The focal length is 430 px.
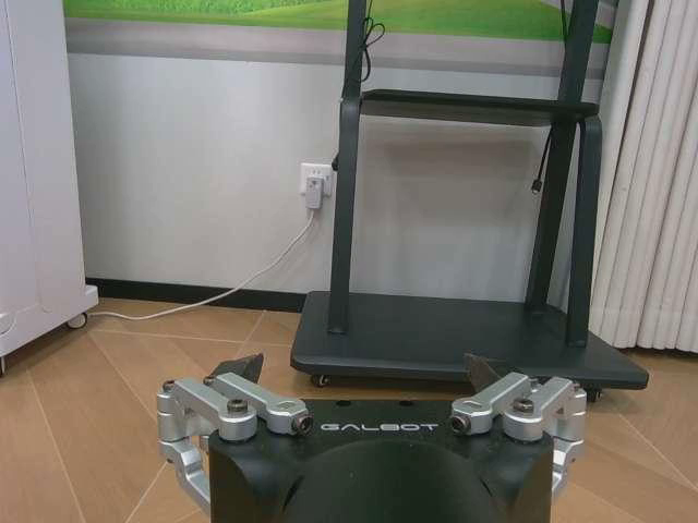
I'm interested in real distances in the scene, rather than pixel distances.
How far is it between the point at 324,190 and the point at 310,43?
0.380 meters

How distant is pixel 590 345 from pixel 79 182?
138.7 cm

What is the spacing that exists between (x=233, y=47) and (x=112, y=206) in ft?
1.852

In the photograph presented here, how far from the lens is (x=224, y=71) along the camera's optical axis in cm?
113.0

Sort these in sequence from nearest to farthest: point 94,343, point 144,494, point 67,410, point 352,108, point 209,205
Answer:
point 144,494 → point 67,410 → point 352,108 → point 94,343 → point 209,205

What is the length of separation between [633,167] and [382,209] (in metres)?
0.611

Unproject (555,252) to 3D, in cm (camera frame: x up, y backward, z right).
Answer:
(3.3, -117.6, 58.4)

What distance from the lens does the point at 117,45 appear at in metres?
1.125

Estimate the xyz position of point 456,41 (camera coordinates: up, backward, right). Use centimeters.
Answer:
(57.0, -108.8, 28.8)

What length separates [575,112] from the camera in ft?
2.835

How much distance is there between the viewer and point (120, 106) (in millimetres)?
1162

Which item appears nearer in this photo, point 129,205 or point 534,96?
point 534,96

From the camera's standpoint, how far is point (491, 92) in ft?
3.655

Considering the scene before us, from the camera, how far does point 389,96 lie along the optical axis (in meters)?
0.830

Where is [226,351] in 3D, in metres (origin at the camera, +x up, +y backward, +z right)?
(-0.204, -0.997, -0.274)

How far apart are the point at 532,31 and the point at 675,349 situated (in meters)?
0.933

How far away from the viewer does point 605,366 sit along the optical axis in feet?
2.754

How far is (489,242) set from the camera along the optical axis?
1204 mm

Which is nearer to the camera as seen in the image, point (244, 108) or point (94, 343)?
point (94, 343)

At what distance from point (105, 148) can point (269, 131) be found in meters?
0.470

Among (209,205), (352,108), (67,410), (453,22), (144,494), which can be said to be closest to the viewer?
(144,494)

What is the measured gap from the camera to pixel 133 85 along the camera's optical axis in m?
1.147
